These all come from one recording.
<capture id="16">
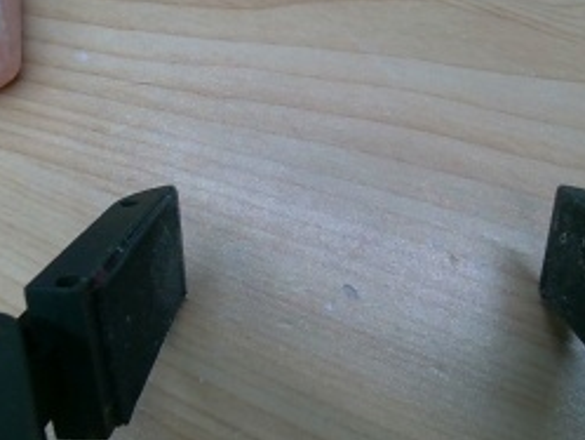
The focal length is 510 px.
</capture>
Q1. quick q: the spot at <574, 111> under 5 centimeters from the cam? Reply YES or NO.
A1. NO

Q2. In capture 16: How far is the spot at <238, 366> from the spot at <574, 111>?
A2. 9.9 centimeters

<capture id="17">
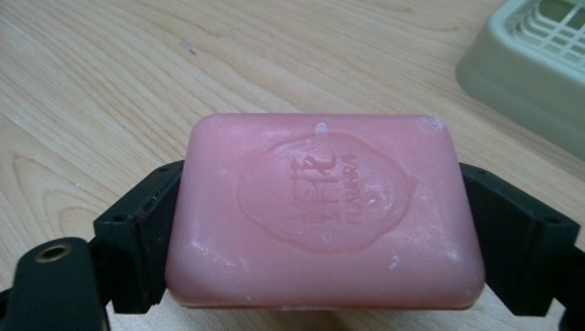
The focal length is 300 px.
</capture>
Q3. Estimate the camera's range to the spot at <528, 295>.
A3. 6.7 centimeters

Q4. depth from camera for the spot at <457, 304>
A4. 7.0 centimeters

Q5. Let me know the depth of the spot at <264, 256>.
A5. 7.0 centimeters

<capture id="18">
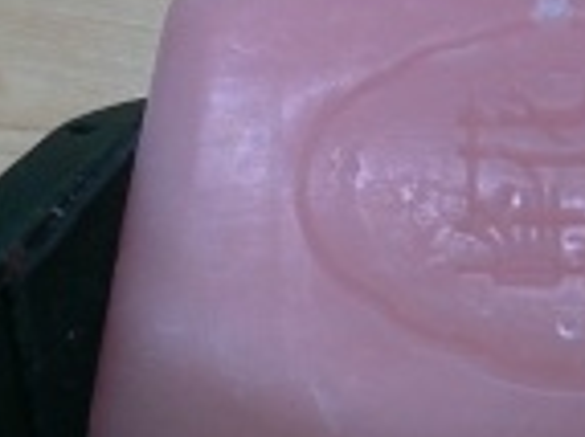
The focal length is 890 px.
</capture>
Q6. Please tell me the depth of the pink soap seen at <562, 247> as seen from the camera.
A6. 7.1 centimeters

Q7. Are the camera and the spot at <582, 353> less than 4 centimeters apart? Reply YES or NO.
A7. NO

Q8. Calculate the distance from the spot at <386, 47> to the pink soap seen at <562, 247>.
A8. 2.5 centimeters

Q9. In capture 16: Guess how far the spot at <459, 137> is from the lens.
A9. 11.9 centimeters

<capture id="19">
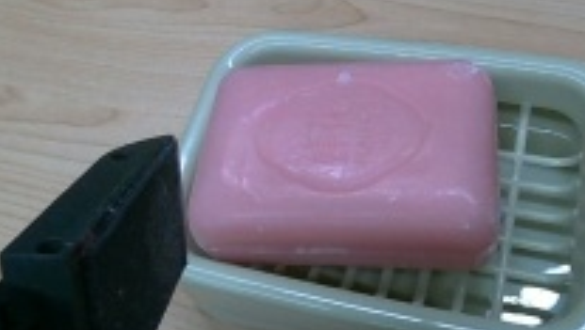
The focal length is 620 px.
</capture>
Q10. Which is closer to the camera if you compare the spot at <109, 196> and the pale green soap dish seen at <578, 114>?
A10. the spot at <109, 196>

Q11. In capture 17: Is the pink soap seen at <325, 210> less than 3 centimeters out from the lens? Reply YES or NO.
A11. NO

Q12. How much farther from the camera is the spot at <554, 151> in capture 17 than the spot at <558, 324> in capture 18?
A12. 7.3 centimeters

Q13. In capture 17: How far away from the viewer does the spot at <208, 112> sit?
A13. 16.1 centimeters

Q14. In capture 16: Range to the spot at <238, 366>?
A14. 9.9 centimeters

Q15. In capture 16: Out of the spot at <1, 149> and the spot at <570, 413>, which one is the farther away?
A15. the spot at <1, 149>

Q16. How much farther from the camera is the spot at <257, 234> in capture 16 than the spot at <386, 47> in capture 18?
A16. 2.9 centimeters

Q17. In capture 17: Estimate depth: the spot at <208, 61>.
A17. 18.1 centimeters

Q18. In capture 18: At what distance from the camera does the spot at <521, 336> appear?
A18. 7.0 centimeters

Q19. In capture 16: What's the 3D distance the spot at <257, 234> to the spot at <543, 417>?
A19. 6.6 centimeters

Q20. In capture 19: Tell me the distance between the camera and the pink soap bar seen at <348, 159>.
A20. 15.2 centimeters

